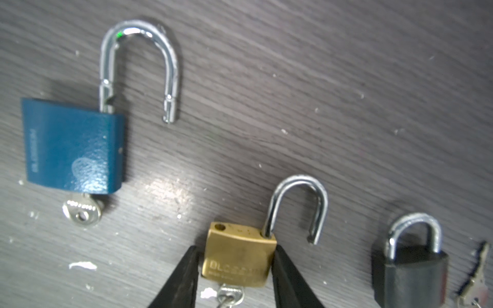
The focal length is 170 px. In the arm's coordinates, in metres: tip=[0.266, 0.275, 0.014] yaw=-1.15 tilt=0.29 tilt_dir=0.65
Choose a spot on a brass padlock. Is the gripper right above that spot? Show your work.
Brass padlock: pixel (240, 256)
Spot straight below the gripper: (233, 254)
Error right in the image ≈ 0.003 m
Error up in the image ≈ 0.005 m
Image right, in the arm's axes = (cos(yaw), sin(yaw)) = (cos(-1.15), sin(-1.15)) = (0.408, -0.913)
Image up, in the arm's axes = (-sin(yaw), cos(yaw)) = (0.913, 0.408)
Move = error right × image right + error up × image up = 0.003 × (0.408, -0.913) + 0.005 × (0.913, 0.408) = (0.006, -0.001) m
New position = tip + move = (0.266, 0.275) + (0.006, -0.001) = (0.272, 0.274) m
Length of the move = √(0.006² + (-0.001)²) = 0.006 m
Lined up (within 0.02 m)? 0.006 < 0.02, so yes
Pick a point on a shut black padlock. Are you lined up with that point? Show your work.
Shut black padlock: pixel (411, 275)
Spot straight below the gripper: (233, 254)
Error right in the image ≈ 0.089 m
Error up in the image ≈ -0.002 m
Image right, in the arm's axes = (cos(yaw), sin(yaw)) = (cos(-1.15), sin(-1.15)) = (0.408, -0.913)
Image up, in the arm's axes = (-sin(yaw), cos(yaw)) = (0.913, 0.408)
Move = error right × image right + error up × image up = 0.089 × (0.408, -0.913) + (-0.002) × (0.913, 0.408) = (0.034, -0.082) m
New position = tip + move = (0.266, 0.275) + (0.034, -0.082) = (0.300, 0.193) m
Length of the move = √(0.034² + (-0.082)²) = 0.089 m
Lined up (within 0.02 m)? 0.089 ≥ 0.02, so no
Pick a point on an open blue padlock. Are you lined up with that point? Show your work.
Open blue padlock: pixel (72, 149)
Spot straight below the gripper: (233, 254)
Error right in the image ≈ -0.066 m
Error up in the image ≈ 0.057 m
Image right, in the arm's axes = (cos(yaw), sin(yaw)) = (cos(-1.15), sin(-1.15)) = (0.408, -0.913)
Image up, in the arm's axes = (-sin(yaw), cos(yaw)) = (0.913, 0.408)
Move = error right × image right + error up × image up = -0.066 × (0.408, -0.913) + 0.057 × (0.913, 0.408) = (0.025, 0.084) m
New position = tip + move = (0.266, 0.275) + (0.025, 0.084) = (0.291, 0.359) m
Length of the move = √(0.025² + 0.084²) = 0.088 m
Lined up (within 0.02 m)? 0.088 ≥ 0.02, so no
